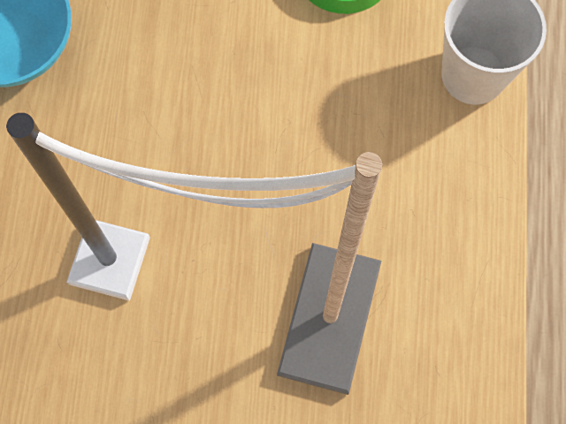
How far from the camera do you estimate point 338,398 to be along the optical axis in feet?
2.628

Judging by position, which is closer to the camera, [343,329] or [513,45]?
[343,329]

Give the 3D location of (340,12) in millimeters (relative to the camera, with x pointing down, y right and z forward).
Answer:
(-183, 53, 903)

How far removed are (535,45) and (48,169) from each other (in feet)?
1.390

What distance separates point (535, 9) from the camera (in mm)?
805

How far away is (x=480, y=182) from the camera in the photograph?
33.73 inches

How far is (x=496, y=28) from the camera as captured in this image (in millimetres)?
859

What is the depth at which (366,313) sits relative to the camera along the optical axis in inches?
31.77

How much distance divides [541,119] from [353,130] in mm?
1017

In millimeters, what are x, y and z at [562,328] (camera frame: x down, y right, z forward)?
(199, 479, 1683)

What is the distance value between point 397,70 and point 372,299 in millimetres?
213

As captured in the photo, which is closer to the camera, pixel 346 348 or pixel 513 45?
pixel 346 348

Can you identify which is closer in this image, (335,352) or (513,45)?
(335,352)

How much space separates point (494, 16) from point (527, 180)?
95.7cm

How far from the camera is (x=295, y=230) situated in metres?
0.843

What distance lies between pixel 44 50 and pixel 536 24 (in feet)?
1.413

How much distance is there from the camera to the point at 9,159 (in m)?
0.861

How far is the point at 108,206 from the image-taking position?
2.785ft

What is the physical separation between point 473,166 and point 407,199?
0.218 feet

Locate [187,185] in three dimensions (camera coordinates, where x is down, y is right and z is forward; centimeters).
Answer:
(-1.5, -5.4, 55.6)

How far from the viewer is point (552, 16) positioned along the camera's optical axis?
185.9cm
